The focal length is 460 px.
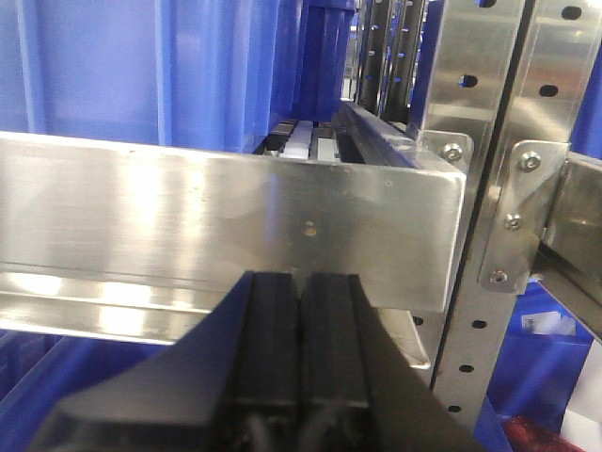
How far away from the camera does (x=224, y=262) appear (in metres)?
0.198

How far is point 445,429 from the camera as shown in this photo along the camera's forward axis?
0.061 metres

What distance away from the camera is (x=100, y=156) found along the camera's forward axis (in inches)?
8.49

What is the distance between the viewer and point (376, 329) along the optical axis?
88 mm

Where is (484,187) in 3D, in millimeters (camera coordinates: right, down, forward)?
(146, -13, 351)

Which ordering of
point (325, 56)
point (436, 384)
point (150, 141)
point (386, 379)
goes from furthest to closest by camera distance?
point (325, 56), point (436, 384), point (150, 141), point (386, 379)

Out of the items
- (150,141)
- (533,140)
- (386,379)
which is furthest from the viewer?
(533,140)

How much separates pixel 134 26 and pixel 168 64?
24mm

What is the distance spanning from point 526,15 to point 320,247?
0.764 ft

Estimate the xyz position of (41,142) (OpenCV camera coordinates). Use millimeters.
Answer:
(-113, -28, 212)

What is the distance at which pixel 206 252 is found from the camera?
8.47 inches

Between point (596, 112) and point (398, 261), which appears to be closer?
point (398, 261)

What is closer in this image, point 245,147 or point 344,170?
point 344,170

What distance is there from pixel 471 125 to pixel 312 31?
40.8cm

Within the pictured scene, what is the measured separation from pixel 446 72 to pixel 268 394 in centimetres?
29.5

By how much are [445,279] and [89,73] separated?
0.210 metres

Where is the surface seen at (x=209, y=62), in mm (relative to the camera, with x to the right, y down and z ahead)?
(-41, -71, 233)

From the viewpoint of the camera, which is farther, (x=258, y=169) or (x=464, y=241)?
(x=464, y=241)

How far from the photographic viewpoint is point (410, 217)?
0.644 ft

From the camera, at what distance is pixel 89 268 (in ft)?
0.751

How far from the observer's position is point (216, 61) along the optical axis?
0.236 meters

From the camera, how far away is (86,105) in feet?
0.808

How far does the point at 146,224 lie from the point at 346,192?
9.8cm
